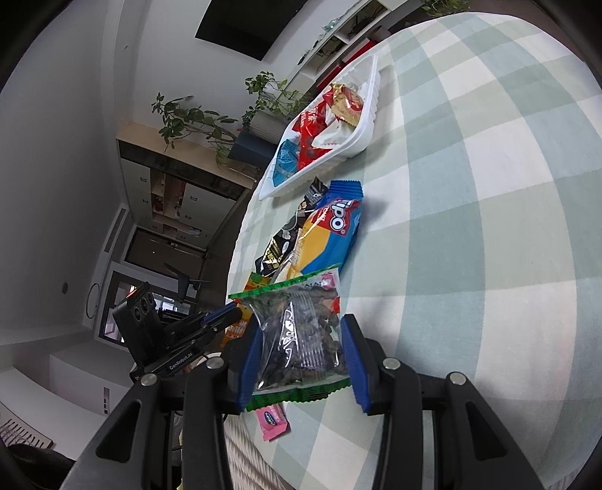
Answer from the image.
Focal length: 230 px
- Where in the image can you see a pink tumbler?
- I can't answer that: there isn't a pink tumbler in the photo.
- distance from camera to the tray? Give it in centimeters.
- 18.4 cm
